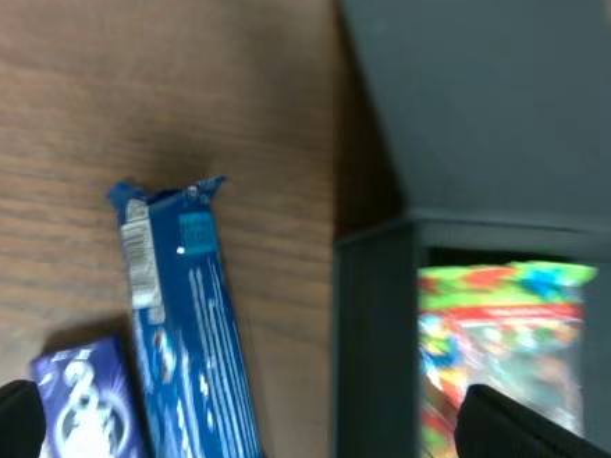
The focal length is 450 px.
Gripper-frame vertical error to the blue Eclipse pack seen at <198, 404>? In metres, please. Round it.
You'd move 0.07 metres down.

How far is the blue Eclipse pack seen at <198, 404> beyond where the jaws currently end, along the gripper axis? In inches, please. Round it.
About 3 inches, forward only.

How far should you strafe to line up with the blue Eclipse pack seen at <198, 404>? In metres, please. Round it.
About 0.02 metres to the left.

